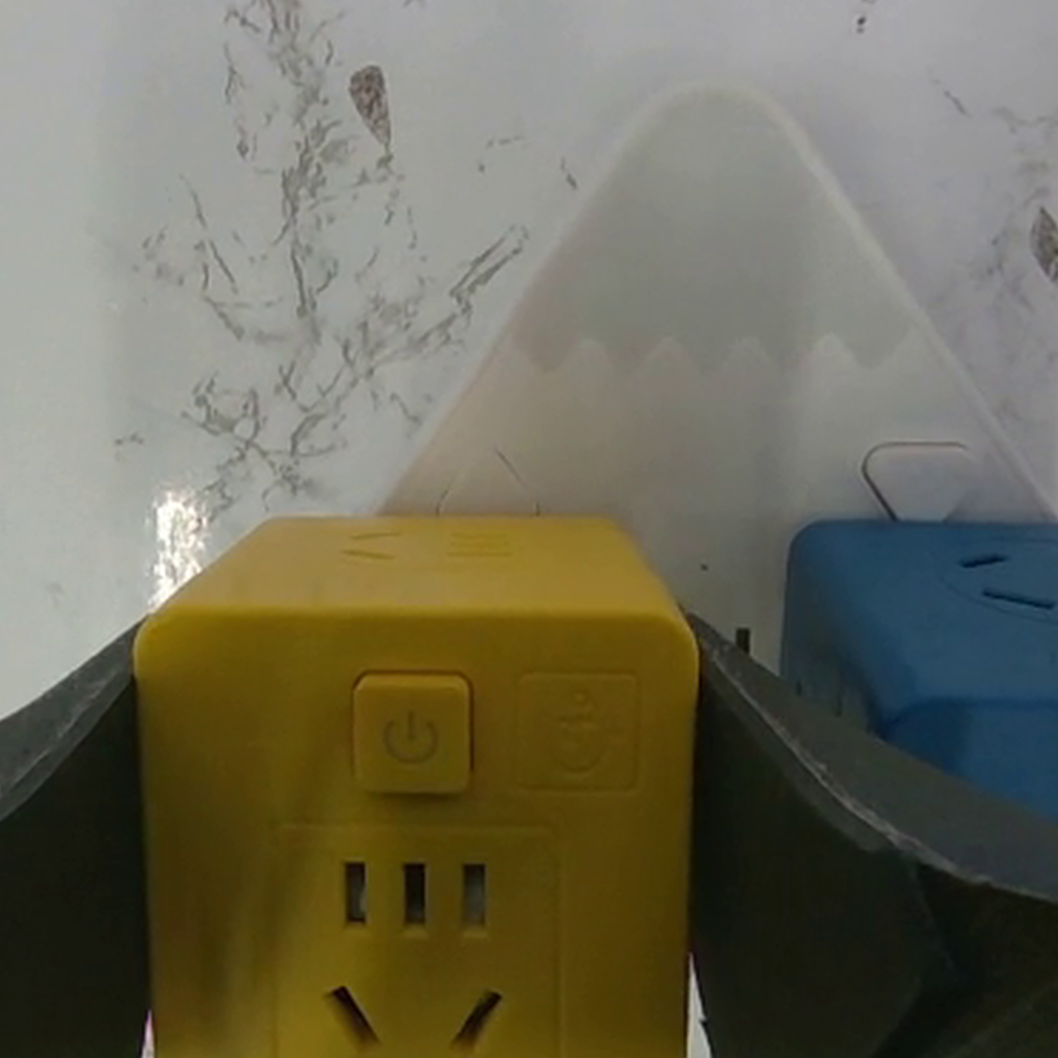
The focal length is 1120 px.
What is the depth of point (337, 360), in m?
0.217
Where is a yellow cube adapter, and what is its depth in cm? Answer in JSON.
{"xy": [420, 725], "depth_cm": 11.6}
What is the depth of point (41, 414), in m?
0.224
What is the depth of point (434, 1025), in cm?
11.8
